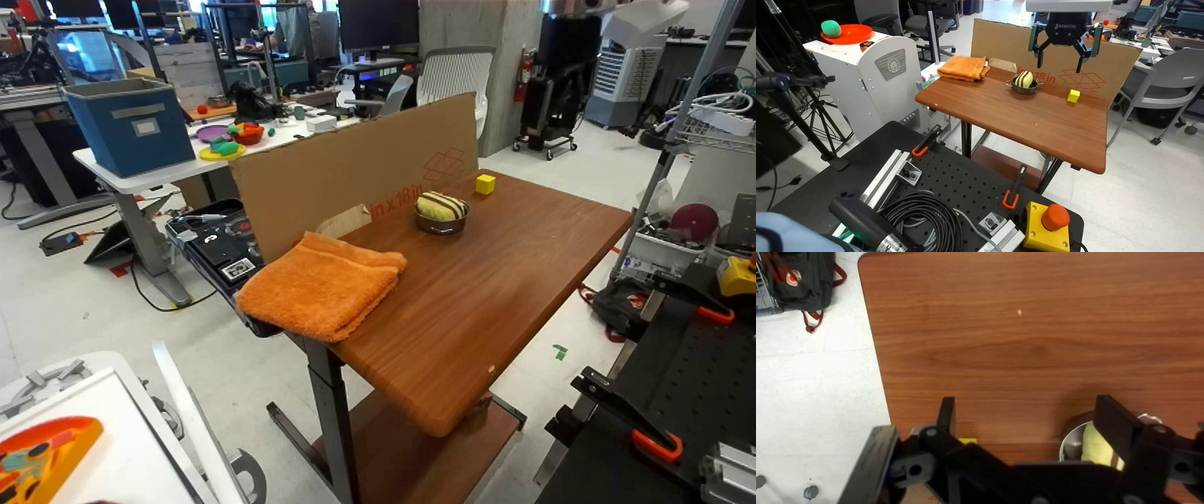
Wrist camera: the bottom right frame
How far from the camera would you say the spot at pixel (x=996, y=351) is?
a. 12.9in
b. 27.6in
c. 18.9in
d. 40.5in
Answer:
a
How far from the camera would you say the spot at pixel (x=1058, y=371) is?
a. 2.8in
b. 12.8in
c. 1.3in
d. 5.9in
Answer:
b
How far from the camera would you say the spot at pixel (x=1157, y=336) is?
a. 11.5in
b. 23.0in
c. 5.8in
Answer:
a
How far from the camera would you say the spot at pixel (x=1055, y=273) is?
a. 23.6in
b. 11.2in
Answer:
b
How far from the camera would you say the spot at pixel (x=782, y=305) is?
a. 41.3in
b. 19.9in
c. 28.7in
d. 59.5in
Answer:
a
